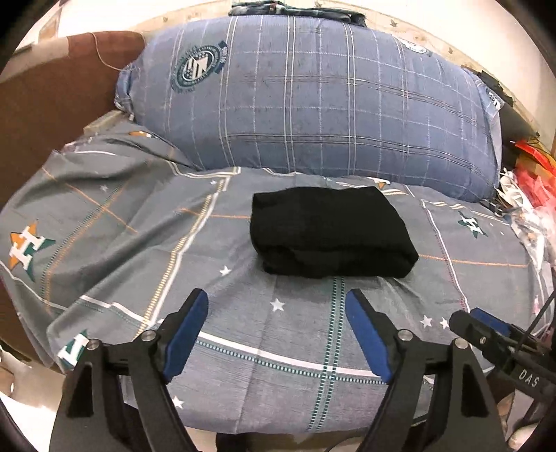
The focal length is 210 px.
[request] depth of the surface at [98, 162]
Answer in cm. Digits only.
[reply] 30.3
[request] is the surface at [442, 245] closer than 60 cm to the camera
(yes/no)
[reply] yes
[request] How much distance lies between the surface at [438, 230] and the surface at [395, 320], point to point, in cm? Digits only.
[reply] 23.8
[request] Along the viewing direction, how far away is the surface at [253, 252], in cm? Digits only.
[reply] 28.8
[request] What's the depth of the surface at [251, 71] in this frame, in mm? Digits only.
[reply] 406
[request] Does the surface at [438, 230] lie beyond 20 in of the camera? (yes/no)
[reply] no
